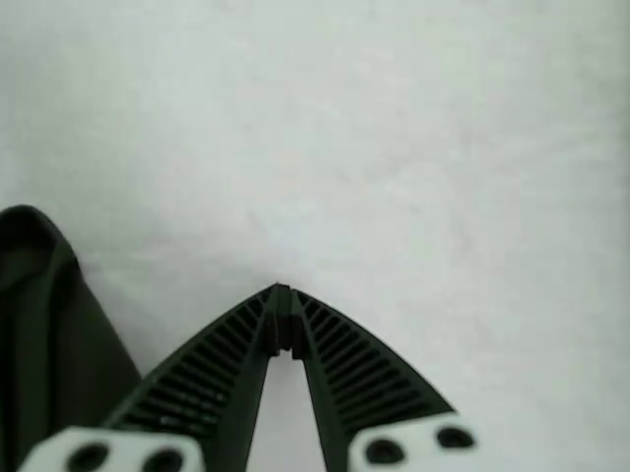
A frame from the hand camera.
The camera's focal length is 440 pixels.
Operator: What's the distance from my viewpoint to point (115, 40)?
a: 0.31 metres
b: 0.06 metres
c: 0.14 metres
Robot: c: 0.14 metres
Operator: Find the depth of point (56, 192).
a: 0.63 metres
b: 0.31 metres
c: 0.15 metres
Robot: c: 0.15 metres
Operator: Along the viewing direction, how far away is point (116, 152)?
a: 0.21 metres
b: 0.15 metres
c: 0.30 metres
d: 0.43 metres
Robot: b: 0.15 metres
